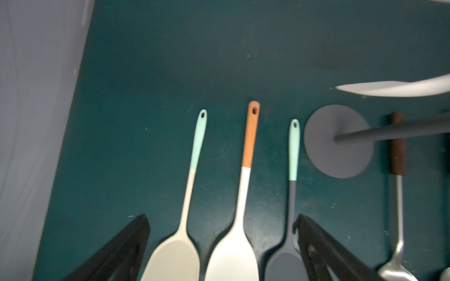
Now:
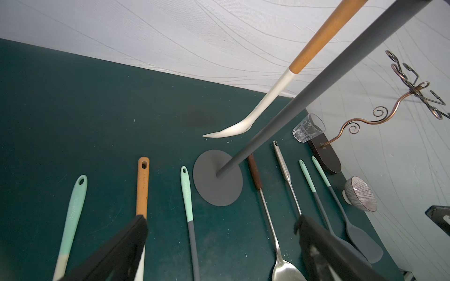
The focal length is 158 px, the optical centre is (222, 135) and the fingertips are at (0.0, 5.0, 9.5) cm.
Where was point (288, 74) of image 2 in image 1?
out of view
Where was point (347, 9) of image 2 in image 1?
out of view
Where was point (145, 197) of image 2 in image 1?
[252, 144]
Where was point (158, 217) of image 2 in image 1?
[261, 165]
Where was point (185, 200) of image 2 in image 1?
[291, 157]
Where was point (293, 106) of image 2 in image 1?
out of view
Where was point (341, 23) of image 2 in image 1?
out of view
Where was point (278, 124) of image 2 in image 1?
out of view
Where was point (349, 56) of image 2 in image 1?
out of view
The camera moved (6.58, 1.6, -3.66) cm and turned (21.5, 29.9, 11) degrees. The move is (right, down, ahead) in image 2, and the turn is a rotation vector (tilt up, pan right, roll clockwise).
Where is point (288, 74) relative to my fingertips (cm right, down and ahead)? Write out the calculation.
Match in image 1: out of view, so can't triangulate
Depth by eye ~ 18.4 cm
Right of the camera ~ 7.7 cm
Down from the camera ~ -6.7 cm
Offset = (right, down, depth) - fingertips = (7.7, -6.7, 18.4) - (0.0, 5.0, 9.5) = (7.7, -11.7, 8.9) cm
Would the fingertips close on that exact spot? no
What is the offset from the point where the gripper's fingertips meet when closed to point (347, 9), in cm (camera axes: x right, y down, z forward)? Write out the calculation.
Match in image 1: out of view, so can't triangulate
Depth by eye ~ 12.3 cm
Right of the camera ~ 9.8 cm
Down from the camera ~ -9.2 cm
Offset = (right, down, depth) - fingertips = (9.8, -9.2, 12.3) - (0.0, 5.0, 9.5) = (9.8, -14.2, 2.8) cm
Would the fingertips close on that exact spot? no
